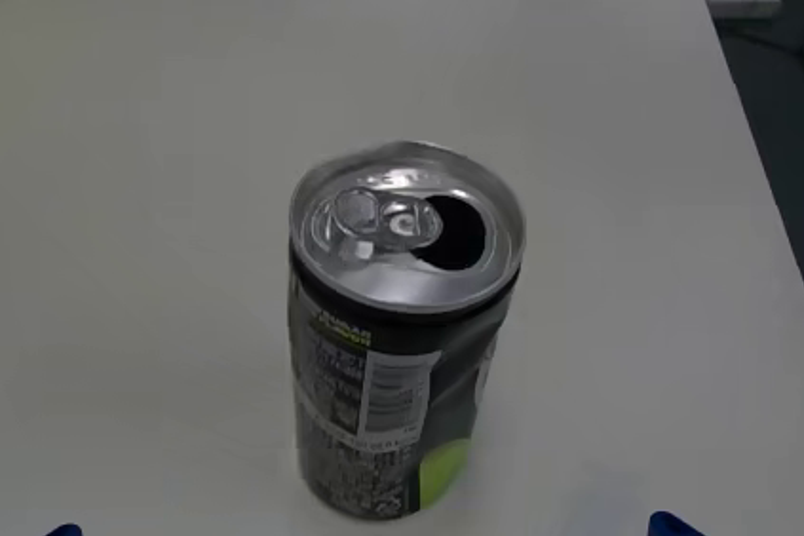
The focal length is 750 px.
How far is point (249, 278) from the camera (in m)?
0.287
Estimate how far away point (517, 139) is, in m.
0.351
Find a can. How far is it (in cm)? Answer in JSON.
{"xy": [400, 291], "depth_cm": 15.3}
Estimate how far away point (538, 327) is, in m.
0.280
